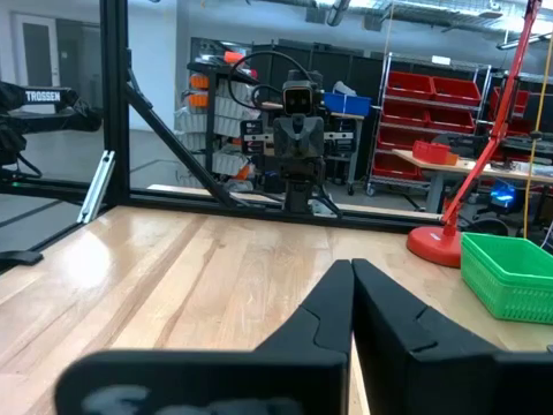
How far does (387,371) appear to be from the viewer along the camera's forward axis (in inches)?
2.68

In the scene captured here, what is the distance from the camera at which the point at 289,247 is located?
62.5 cm

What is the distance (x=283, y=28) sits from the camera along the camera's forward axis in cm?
419.3

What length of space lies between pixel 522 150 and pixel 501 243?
2.933 meters

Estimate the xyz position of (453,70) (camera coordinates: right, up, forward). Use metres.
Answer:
(1.743, 1.346, 3.516)

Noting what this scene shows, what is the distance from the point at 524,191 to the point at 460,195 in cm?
303.7

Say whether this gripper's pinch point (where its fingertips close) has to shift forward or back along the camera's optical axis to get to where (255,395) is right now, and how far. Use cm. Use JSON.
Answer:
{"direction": "back", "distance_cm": 7.1}

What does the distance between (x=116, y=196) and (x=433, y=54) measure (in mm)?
4202

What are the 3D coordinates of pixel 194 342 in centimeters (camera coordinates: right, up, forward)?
(-8.0, -13.3, 37.5)

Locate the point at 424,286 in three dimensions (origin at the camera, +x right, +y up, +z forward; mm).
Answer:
(217, -115, 527)

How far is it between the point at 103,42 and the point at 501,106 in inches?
28.12

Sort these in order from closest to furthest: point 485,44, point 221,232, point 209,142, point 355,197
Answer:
point 221,232 < point 209,142 < point 355,197 < point 485,44

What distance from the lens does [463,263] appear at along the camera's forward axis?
1.790 feet

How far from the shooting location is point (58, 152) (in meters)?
3.371

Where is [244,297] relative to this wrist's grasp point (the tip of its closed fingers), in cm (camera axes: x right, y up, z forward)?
(-5.9, -9.1, 35.5)

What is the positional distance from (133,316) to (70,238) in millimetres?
250

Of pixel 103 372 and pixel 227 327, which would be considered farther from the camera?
pixel 227 327

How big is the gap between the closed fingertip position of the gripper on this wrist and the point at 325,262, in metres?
0.481

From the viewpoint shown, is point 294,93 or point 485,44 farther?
point 485,44

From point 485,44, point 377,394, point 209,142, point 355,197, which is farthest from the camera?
point 485,44

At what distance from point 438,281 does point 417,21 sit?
4.235m

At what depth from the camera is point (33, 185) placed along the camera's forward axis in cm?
77.3

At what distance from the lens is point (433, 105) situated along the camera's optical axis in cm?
337.3

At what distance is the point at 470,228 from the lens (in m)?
0.704

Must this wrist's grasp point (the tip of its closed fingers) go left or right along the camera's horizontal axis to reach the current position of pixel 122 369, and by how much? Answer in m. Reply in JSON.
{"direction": "left", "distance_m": 0.036}

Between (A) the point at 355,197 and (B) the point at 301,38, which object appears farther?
(B) the point at 301,38

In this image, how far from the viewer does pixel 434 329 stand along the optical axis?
62 mm
